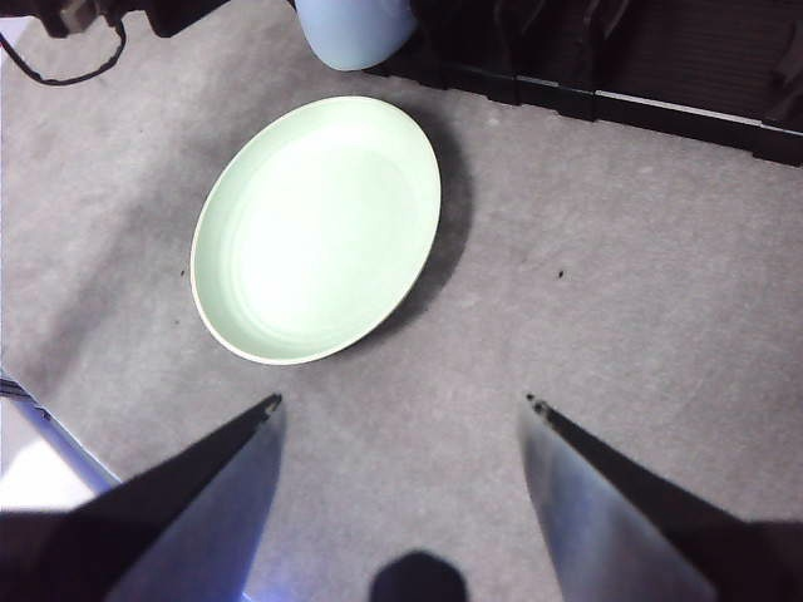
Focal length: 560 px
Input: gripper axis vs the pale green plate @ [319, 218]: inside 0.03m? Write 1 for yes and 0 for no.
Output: 0
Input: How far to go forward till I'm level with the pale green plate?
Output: That'd be 0.305m.
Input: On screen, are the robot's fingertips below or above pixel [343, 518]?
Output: In the image, the robot's fingertips are above pixel [343, 518].
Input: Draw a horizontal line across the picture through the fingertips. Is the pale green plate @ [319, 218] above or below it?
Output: In the picture, the pale green plate @ [319, 218] is above the fingertips.
